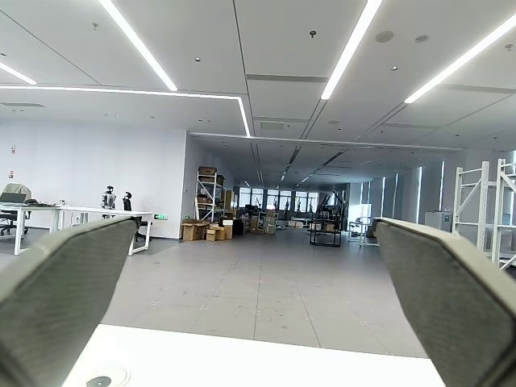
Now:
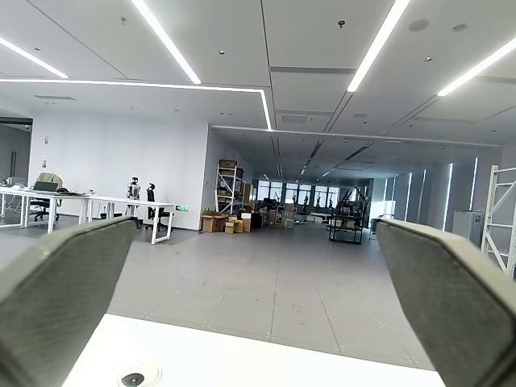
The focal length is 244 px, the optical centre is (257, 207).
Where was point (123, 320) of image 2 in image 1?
hidden
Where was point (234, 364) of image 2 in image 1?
[207, 362]
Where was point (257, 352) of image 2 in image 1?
[232, 349]
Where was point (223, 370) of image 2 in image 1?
[196, 368]
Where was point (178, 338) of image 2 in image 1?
[150, 340]
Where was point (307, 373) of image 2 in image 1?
[281, 365]
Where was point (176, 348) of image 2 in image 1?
[147, 350]
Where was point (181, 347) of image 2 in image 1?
[153, 348]
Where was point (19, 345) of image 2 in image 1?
on the gripper
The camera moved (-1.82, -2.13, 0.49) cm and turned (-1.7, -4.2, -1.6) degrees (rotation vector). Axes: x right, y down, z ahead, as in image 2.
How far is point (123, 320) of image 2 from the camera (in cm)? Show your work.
Match in image 1: hidden, so can't triangulate
Estimated depth: about 47.2 cm
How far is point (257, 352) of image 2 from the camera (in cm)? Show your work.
Match in image 1: (232, 349)
Lens distortion: small
Corrected for the turn = (232, 349) rotated by (1.7, 4.2, 1.6) degrees = (246, 338)
Shift in y = 338 - 352 = -14 px
Pixels from centre = 338 - 207 = 131 px
Depth = (focal length * move down - pixels from centre * move ahead) / shift = (244 * (-2.13) - 131 * 0.49) / (-14) = (-519.72 - 64.19) / (-14) = -583.91 / (-14) = 41.7 cm
